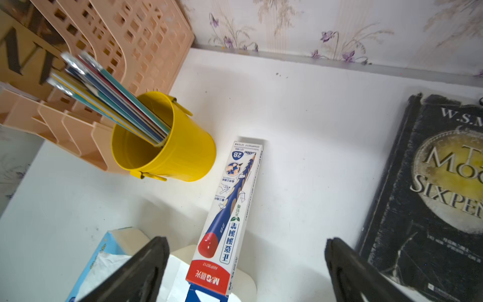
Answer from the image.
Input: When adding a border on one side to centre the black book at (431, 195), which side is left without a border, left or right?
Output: left
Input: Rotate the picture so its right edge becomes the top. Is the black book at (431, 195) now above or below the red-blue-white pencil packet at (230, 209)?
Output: above
